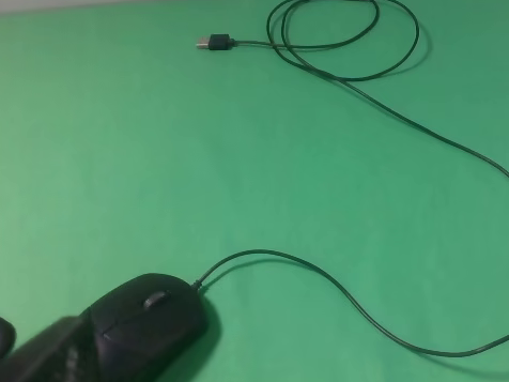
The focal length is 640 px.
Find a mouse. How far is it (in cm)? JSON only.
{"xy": [148, 320], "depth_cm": 38.4}
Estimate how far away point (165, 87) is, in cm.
58.1
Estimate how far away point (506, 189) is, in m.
0.465
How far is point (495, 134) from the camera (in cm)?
50.5
